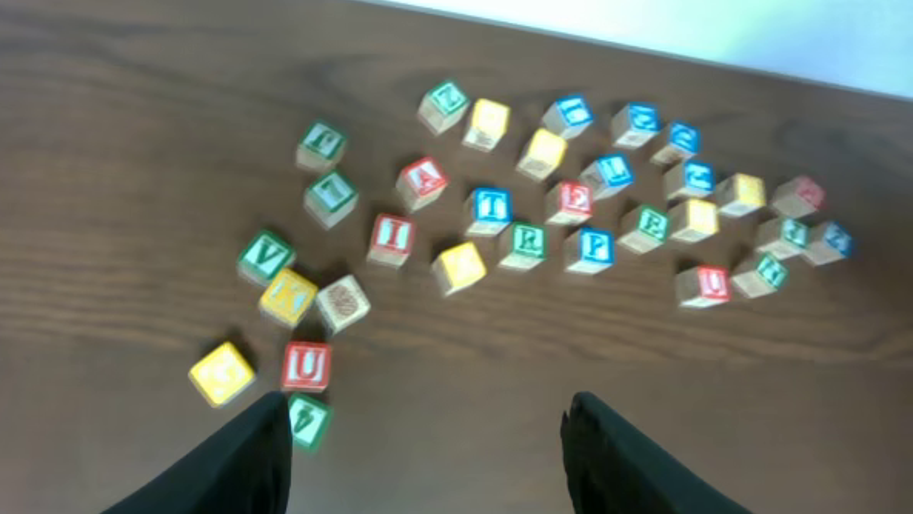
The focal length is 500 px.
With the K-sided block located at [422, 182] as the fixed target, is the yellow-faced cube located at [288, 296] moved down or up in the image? Up
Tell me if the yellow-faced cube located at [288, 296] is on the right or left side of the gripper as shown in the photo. Left
